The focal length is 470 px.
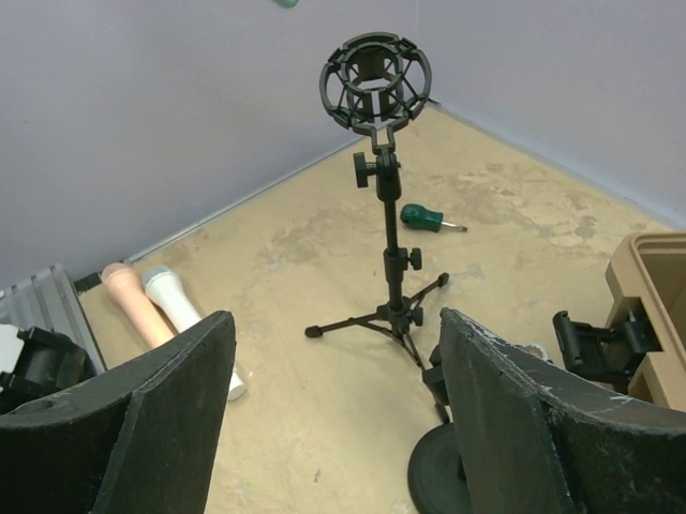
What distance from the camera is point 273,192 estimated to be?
31.09 inches

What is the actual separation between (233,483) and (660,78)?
2.246ft

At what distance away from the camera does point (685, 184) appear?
0.61 m

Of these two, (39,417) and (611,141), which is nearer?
(39,417)

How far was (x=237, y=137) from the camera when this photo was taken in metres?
0.78

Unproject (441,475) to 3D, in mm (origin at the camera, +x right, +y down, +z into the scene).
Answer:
(93, 209, 440)

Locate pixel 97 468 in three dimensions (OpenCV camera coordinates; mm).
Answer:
(-38, 33, 71)

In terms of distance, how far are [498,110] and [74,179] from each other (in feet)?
2.26

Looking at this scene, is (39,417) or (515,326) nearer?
(39,417)

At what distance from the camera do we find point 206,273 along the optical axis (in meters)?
0.68

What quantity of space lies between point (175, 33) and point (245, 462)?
21.95 inches

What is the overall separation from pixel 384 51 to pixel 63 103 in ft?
1.47

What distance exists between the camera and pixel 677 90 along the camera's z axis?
1.850ft

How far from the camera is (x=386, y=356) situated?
551 millimetres

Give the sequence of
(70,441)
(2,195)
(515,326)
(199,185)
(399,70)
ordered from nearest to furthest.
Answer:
(70,441)
(399,70)
(515,326)
(2,195)
(199,185)

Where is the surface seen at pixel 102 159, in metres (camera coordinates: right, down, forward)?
(-0.348, -0.142, 0.666)

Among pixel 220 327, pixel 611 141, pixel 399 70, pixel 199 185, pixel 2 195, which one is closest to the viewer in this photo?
pixel 220 327

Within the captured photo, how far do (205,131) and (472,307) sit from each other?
19.22 inches

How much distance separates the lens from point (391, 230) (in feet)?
1.39

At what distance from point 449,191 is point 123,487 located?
0.71 m

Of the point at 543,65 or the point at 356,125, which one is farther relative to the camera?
the point at 543,65

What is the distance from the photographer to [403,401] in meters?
0.51

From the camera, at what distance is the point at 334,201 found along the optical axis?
752mm
